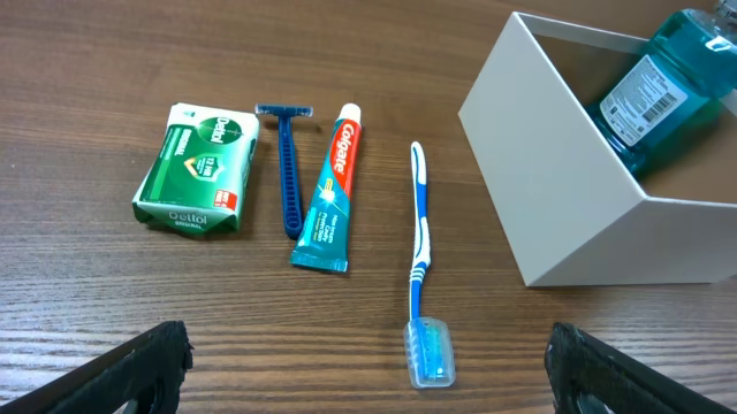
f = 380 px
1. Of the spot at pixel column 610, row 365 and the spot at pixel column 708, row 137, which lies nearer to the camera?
spot at pixel column 610, row 365
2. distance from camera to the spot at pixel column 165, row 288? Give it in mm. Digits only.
203
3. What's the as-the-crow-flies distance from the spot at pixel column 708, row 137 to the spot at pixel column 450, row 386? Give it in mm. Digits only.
301
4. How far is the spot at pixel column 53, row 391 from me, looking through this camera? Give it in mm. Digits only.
60
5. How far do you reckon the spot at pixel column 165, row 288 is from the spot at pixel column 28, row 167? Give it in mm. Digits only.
121
